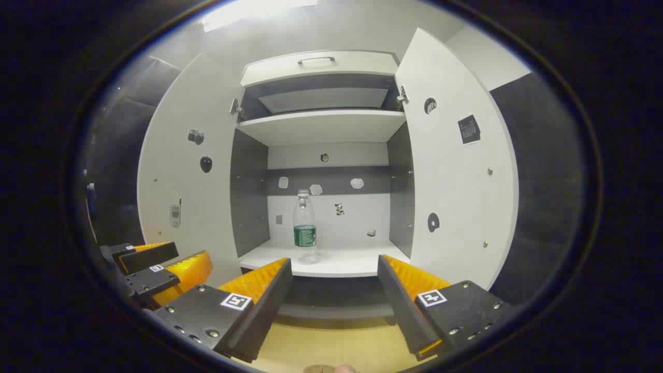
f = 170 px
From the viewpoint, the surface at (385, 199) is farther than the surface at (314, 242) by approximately 20.1 cm.
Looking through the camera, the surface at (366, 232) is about 63.6 cm away.
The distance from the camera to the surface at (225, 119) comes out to 32.0 cm.
